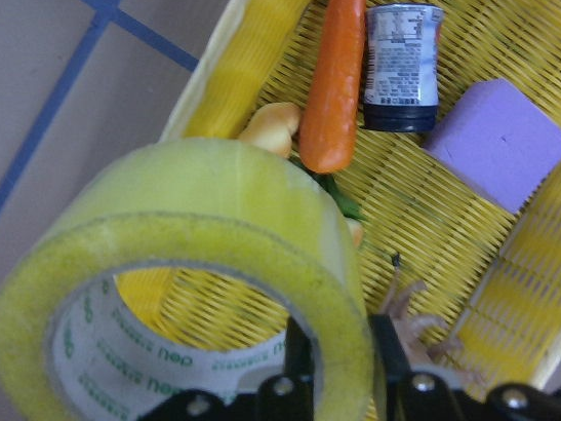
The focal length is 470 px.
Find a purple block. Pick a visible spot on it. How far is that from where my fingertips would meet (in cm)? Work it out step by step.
Where the fingertips would meet: at (338, 350), depth ≈ 16.0 cm
Purple block: at (502, 146), depth ≈ 29.1 cm
Ahead = object depth − fingertip depth = 29.1 − 16.0 = 13.1 cm
Right of the fingertips ≈ 10.9 cm
Down from the fingertips ≈ -7.6 cm
Distance = √(ahead² + right² + down²) = √(13.1² + 10.9² + (-7.6)²) = 18.7 cm
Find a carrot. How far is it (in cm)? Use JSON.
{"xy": [326, 136], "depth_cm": 30.5}
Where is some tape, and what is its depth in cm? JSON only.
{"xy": [210, 204], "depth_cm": 12.4}
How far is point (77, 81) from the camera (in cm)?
32.9
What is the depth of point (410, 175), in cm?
35.0
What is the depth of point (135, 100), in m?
0.333
